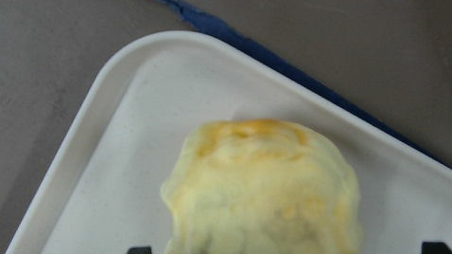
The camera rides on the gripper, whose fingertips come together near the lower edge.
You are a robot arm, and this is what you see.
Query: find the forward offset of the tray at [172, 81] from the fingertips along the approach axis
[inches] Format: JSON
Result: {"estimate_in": 0.8}
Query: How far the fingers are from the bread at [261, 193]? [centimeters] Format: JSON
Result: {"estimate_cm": 3.4}
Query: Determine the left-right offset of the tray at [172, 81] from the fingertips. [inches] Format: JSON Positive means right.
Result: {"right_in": -1.7}
